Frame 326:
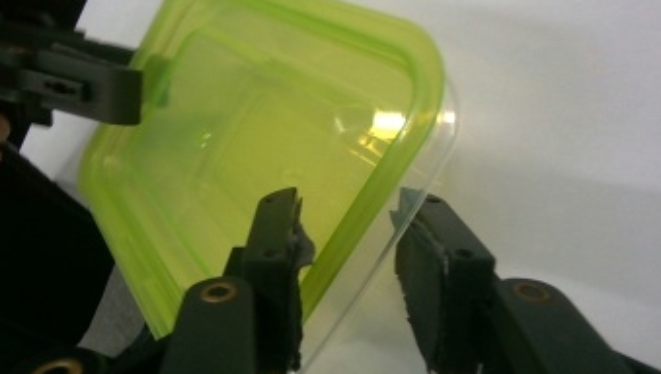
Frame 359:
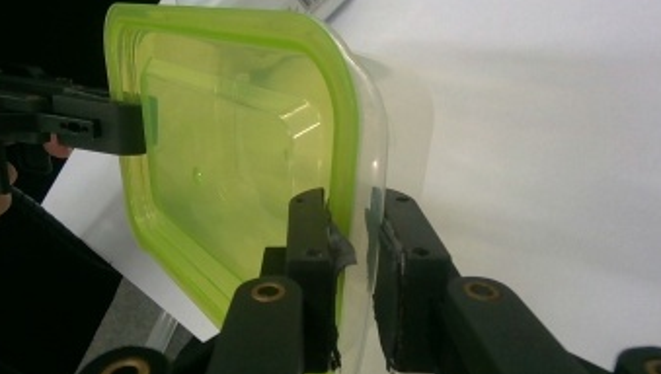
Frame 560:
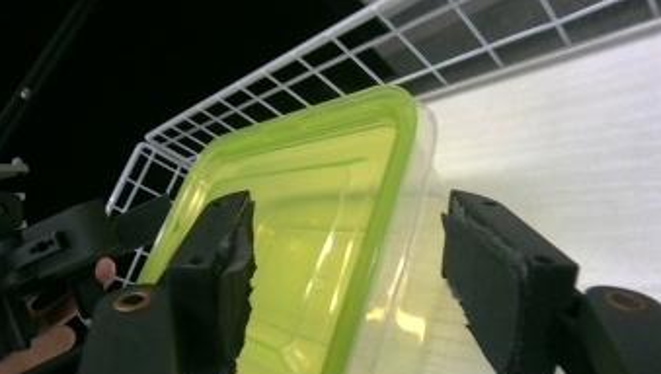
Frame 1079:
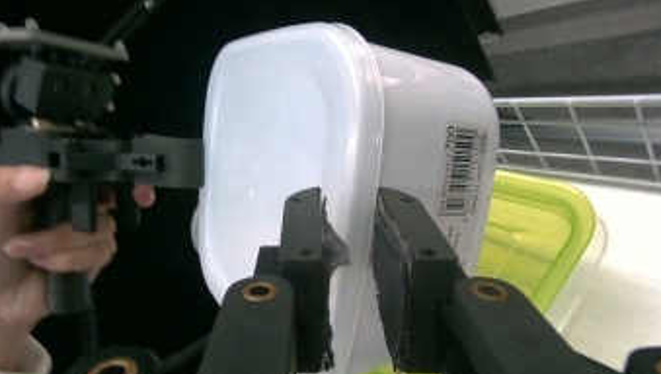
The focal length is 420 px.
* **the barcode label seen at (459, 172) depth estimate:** 0.145 m
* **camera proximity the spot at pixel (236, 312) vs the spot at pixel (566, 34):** the spot at pixel (236, 312)
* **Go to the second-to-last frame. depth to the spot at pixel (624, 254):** 0.113 m
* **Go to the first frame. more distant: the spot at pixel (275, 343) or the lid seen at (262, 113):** the lid seen at (262, 113)
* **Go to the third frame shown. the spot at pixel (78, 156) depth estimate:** 1.061 m
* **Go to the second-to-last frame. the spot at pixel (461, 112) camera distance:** 0.179 m
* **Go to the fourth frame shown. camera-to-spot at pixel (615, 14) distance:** 1.615 m
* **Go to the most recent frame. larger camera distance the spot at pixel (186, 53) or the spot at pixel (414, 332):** the spot at pixel (186, 53)
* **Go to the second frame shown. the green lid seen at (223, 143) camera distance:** 0.180 m
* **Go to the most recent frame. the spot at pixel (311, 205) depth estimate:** 0.100 m
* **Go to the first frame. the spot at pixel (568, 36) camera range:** 0.130 m
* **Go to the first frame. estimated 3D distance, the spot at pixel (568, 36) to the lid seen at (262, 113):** 0.107 m
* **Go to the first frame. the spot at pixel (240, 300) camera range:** 0.064 m
